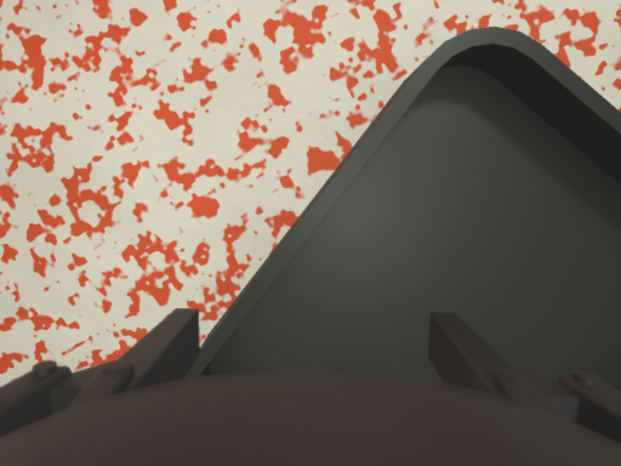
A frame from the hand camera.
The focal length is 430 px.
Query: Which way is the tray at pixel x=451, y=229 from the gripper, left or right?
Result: right
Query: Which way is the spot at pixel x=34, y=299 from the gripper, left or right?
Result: left
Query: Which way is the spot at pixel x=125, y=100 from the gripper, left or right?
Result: left
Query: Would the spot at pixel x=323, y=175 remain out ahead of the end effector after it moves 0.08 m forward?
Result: yes
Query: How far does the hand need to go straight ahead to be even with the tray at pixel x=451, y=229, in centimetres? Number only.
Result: 10.3
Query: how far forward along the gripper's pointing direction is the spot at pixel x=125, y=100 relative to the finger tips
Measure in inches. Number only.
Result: 4.1
